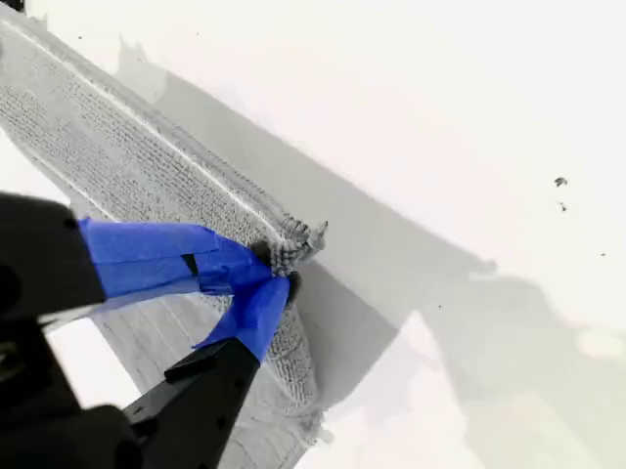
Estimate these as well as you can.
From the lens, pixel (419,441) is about 21.3 cm away.
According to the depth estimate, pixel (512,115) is 16.4 cm from the camera.
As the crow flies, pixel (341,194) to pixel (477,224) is 6.6 cm.
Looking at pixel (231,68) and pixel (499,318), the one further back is pixel (231,68).
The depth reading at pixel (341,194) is 21.5 cm.
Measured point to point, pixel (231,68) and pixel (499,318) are 18.7 cm apart.
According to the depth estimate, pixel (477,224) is 17.9 cm from the camera.
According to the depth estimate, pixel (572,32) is 14.8 cm from the camera.
